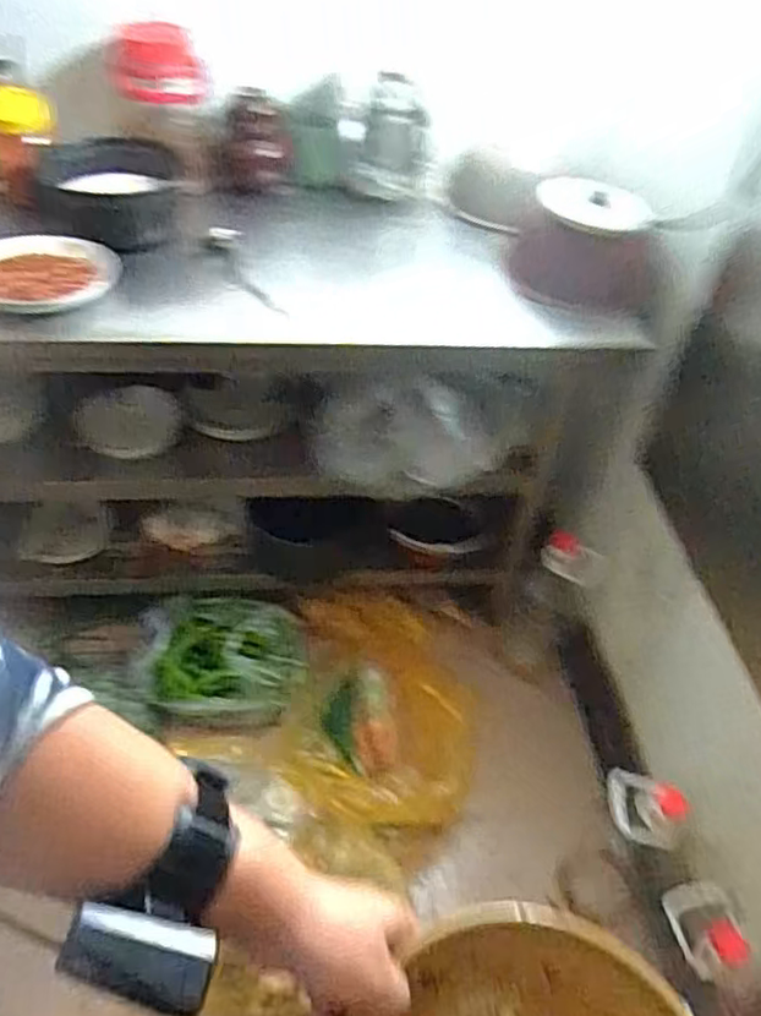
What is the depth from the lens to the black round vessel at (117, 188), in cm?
116.9
